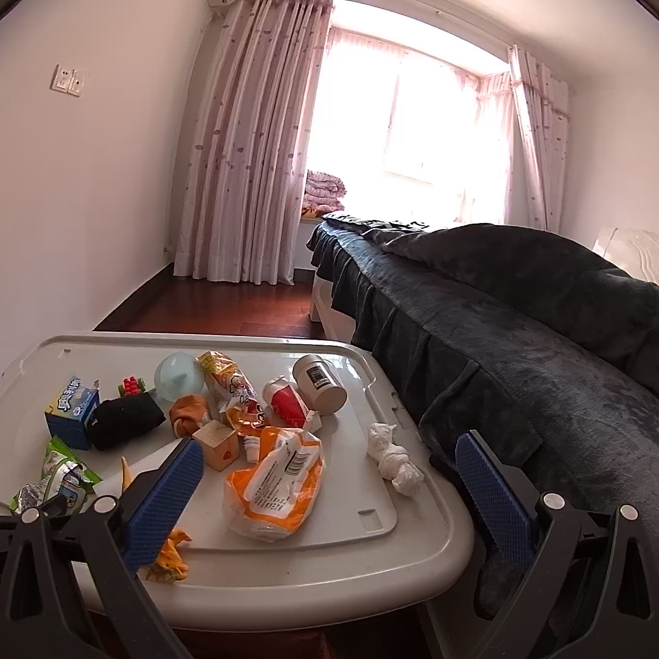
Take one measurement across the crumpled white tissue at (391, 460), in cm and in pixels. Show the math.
Physical size ≈ 3.5 cm
Endpoints: (378, 468), (407, 451)
Size in pixels = √((407 - 378)² + (468 - 451)²) = 34 px
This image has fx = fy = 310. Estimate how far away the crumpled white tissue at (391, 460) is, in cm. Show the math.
Depth = focal length × physical size / size in pixels = 310 × 3.5 / 34 = 31.9 cm
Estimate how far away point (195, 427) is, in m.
0.300
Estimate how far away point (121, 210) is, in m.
1.039
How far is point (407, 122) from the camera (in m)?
2.098
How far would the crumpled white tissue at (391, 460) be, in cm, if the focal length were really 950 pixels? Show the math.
Depth = focal length × physical size / size in pixels = 950 × 3.5 / 34 = 97.8 cm
